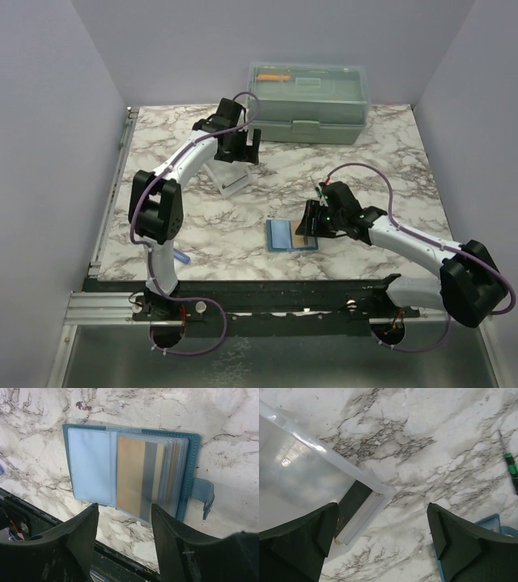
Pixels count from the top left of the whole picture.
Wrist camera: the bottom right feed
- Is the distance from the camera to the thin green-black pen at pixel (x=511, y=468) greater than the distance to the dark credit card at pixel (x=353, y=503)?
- yep
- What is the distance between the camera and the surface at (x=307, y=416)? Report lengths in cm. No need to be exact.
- approx. 20 centimeters
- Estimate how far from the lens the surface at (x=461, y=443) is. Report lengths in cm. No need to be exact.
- approx. 26 centimeters
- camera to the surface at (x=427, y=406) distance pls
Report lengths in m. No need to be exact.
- approx. 0.23 meters
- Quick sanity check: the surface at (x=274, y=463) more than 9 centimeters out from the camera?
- yep
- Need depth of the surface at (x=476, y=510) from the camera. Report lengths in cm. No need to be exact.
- approx. 31 centimeters
